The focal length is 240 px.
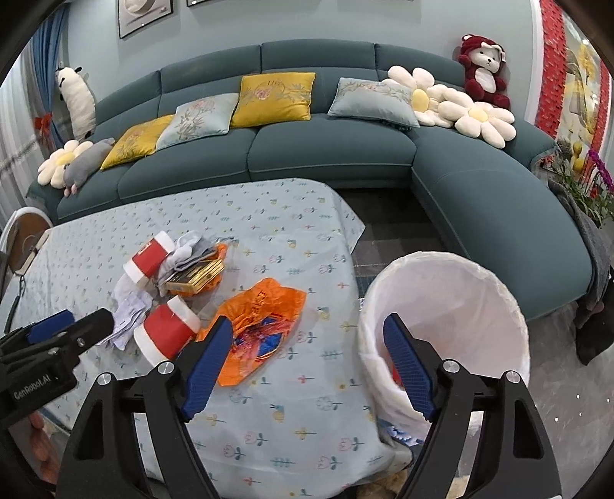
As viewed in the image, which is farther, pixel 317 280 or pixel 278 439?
pixel 317 280

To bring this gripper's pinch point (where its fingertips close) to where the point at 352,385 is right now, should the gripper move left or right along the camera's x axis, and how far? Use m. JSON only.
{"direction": "right", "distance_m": 0.045}

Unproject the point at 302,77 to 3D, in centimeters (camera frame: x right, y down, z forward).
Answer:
(-3.0, -96.9, 100.9)

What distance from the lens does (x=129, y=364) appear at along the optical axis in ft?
0.77

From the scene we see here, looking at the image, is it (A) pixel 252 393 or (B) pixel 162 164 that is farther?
(B) pixel 162 164

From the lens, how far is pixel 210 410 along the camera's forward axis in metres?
0.21

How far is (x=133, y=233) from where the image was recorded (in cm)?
43.8

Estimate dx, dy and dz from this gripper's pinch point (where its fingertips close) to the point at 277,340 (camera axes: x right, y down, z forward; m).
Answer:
(-0.037, 0.058, 0.132)

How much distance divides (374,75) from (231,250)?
1426 millimetres

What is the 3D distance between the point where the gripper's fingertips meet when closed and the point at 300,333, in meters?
0.16

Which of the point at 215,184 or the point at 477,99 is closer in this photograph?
the point at 215,184

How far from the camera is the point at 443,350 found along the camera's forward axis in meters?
0.39

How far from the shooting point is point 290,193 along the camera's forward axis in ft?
1.61

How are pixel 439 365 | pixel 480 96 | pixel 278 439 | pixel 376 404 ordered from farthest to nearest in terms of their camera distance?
pixel 480 96 > pixel 376 404 > pixel 278 439 > pixel 439 365

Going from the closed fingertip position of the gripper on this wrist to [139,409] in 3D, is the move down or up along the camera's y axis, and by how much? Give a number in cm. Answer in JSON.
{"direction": "down", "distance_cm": 2.0}

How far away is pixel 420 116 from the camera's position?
102.8 cm

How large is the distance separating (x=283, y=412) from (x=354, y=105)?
1146 millimetres

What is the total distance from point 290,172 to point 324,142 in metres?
0.18

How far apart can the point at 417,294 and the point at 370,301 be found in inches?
5.82

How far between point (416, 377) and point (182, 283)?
0.27m

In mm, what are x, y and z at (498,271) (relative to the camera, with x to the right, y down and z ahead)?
(452, 31, 434)

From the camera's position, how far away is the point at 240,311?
282mm

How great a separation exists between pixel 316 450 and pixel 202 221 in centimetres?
43.4

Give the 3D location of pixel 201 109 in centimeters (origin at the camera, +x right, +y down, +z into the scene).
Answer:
(-54.9, -76.7, 95.8)

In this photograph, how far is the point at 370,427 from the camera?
0.631 ft

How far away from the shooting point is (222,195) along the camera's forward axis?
0.51 metres

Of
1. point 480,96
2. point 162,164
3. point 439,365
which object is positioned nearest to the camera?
point 439,365
